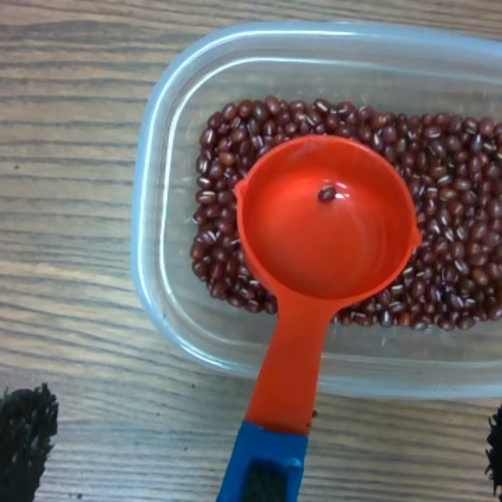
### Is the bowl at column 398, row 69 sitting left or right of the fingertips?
right

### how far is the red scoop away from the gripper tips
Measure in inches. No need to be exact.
3 in

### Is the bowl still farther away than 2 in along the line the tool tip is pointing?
yes

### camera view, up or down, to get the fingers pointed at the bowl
up

